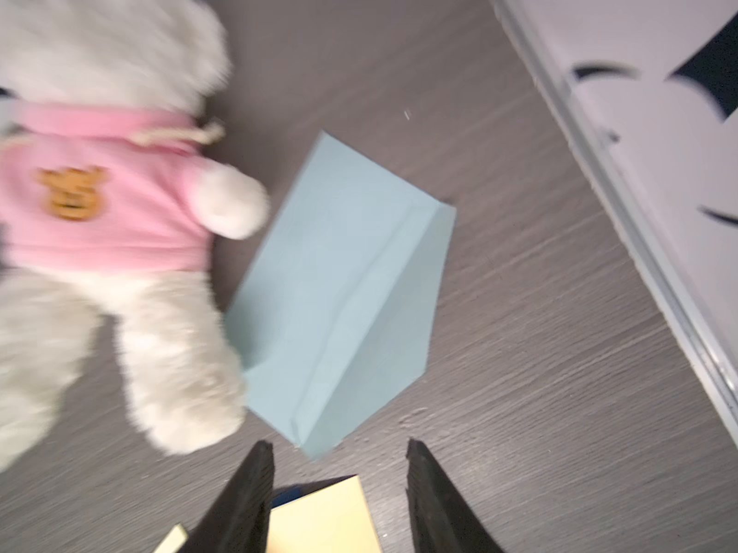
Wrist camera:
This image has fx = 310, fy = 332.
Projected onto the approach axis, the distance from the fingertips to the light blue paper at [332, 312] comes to 14.8cm.
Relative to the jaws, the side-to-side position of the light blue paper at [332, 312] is 1.2cm left.
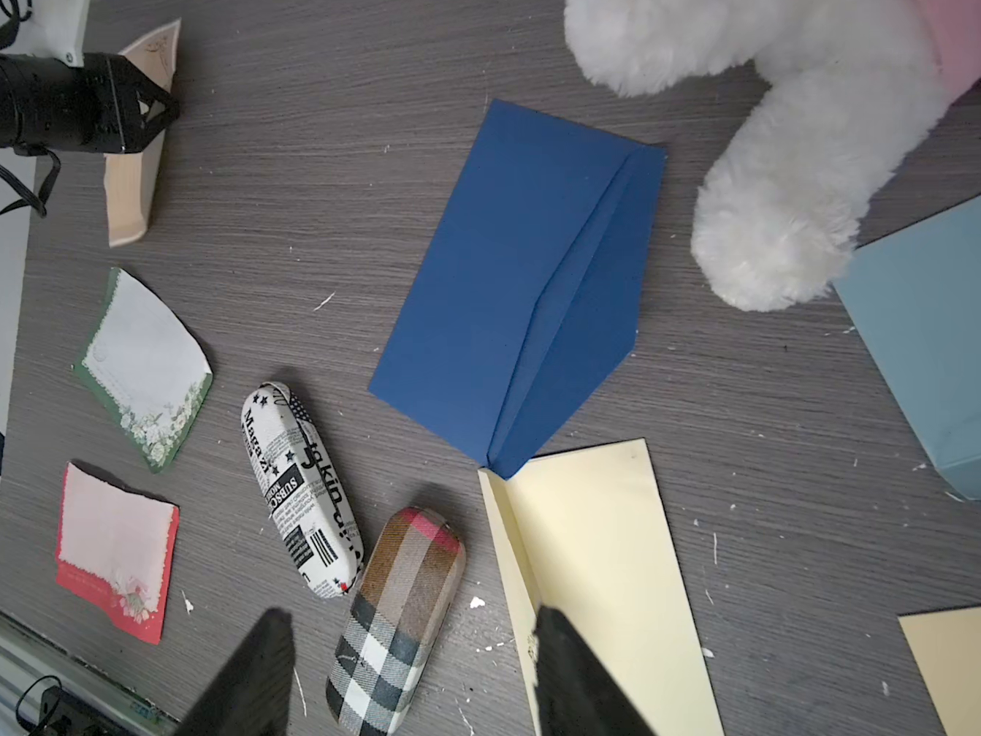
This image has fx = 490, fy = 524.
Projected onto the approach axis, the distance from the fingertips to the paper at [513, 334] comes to 24.5cm.
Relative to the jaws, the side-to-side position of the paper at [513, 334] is 6.0cm right.
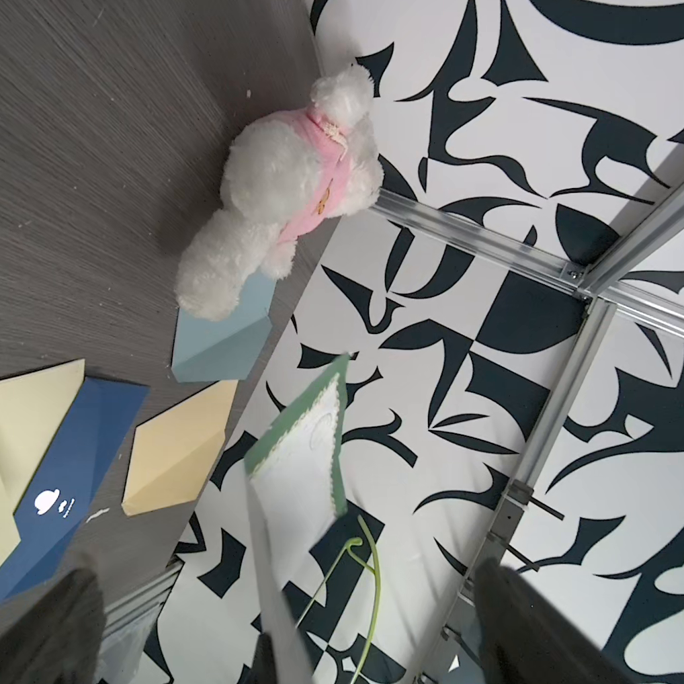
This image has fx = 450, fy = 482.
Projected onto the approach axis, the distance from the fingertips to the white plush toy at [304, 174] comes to 27.4cm.
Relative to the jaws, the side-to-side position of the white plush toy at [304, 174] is 1.5cm right.
